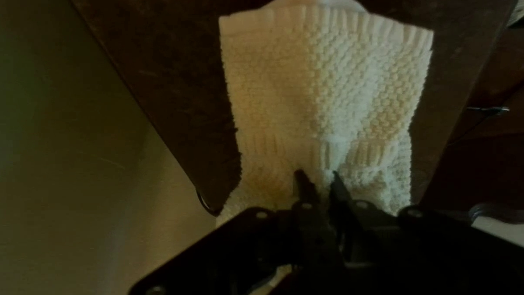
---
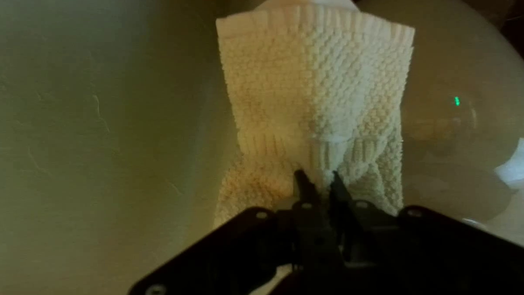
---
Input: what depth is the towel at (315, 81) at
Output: 14.9 cm.
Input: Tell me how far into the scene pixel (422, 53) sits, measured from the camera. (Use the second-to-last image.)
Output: 15.1 cm.
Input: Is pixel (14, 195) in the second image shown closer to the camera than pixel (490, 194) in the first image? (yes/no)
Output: Yes.
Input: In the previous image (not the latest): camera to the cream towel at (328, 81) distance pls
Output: 14.9 cm.
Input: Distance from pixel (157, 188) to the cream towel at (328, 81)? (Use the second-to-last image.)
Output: 43.5 cm.
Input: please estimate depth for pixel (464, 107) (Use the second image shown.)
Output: 25.1 cm.
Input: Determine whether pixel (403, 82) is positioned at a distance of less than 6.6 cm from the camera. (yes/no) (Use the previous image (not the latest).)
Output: No.
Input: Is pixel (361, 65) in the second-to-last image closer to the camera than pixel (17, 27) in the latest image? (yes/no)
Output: Yes.
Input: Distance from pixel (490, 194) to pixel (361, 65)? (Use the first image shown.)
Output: 38.5 cm.
